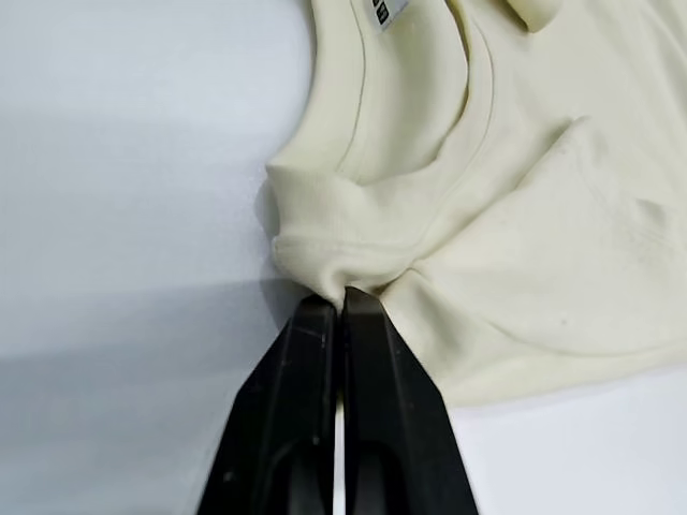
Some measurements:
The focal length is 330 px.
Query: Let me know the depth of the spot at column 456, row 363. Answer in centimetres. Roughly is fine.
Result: From the viewpoint of this photo, the spot at column 456, row 363 is 10 cm away.
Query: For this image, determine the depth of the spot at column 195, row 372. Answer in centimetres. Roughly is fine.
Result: The spot at column 195, row 372 sits 9 cm from the camera.
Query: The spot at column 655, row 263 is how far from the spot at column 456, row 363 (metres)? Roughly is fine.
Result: Straight-line distance, the spot at column 456, row 363 to the spot at column 655, row 263: 0.14 m.
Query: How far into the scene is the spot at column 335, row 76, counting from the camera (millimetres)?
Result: From the viewpoint of this photo, the spot at column 335, row 76 is 106 mm away.
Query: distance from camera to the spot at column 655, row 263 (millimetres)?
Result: From the viewpoint of this photo, the spot at column 655, row 263 is 160 mm away.
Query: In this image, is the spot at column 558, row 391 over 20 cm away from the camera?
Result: No.
